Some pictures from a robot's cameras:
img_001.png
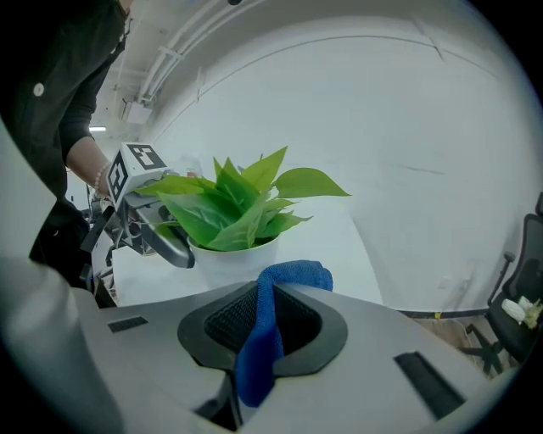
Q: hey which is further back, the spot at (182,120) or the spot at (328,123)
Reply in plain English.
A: The farther one is the spot at (182,120).
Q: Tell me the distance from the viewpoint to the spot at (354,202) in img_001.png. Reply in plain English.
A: 679 mm or so.
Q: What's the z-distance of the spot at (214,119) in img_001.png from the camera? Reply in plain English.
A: Maybe 1049 mm.
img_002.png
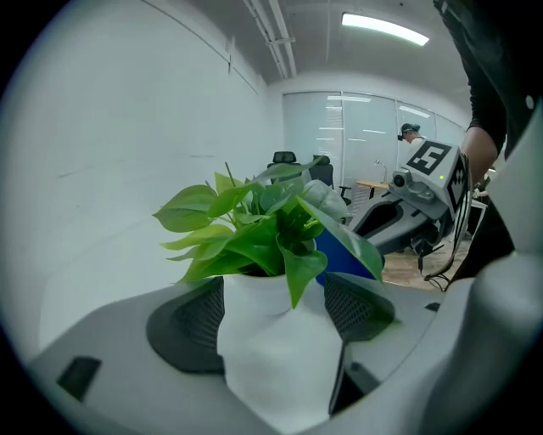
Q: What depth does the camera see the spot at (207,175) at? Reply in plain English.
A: 896 mm or so.
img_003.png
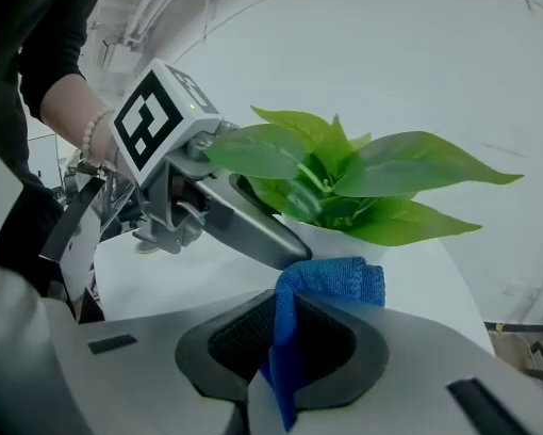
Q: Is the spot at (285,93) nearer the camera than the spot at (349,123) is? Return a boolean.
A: false
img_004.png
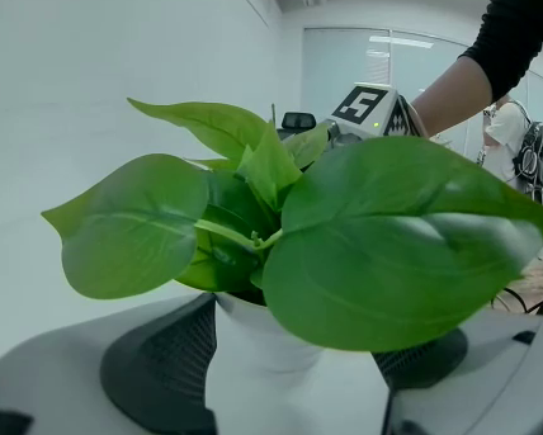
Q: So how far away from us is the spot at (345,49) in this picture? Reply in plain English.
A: It's roughly 1618 mm from the lens.
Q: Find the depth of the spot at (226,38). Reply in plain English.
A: Estimated at 957 mm.
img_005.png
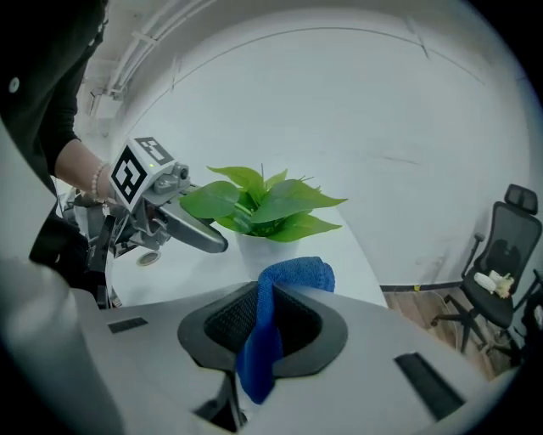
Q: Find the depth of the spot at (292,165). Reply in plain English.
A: Roughly 796 mm from the viewpoint.
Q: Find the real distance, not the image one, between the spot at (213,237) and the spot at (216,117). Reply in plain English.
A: Best guess: 1151 mm.
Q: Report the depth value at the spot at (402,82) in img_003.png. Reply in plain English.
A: Roughly 434 mm.
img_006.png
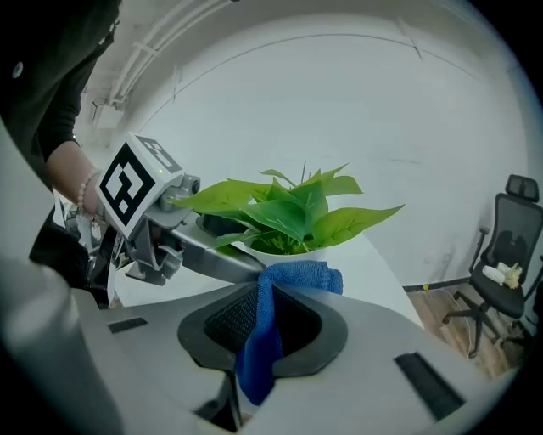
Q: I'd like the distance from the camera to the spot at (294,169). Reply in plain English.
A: Around 811 mm.
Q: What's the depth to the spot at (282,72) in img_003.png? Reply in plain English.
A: I'd estimate 737 mm.
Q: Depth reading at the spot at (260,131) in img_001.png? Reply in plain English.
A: I'd estimate 859 mm.
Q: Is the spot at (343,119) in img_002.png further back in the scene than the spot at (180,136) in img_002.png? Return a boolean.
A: true
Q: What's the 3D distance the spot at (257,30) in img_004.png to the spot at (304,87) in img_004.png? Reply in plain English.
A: I get 870 mm.
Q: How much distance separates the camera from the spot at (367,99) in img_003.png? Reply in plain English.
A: It's 555 mm away.
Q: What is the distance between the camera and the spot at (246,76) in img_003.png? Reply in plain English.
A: Somewhere near 877 mm.
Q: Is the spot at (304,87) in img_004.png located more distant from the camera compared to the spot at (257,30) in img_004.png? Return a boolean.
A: true
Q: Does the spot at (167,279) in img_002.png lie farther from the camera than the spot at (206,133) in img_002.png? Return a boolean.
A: false
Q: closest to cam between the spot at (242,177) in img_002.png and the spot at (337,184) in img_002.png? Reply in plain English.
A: The spot at (242,177) in img_002.png.
